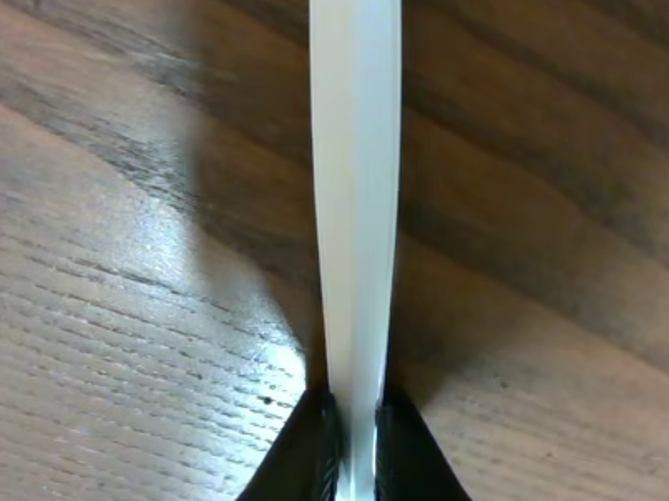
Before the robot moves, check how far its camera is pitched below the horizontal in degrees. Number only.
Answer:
61
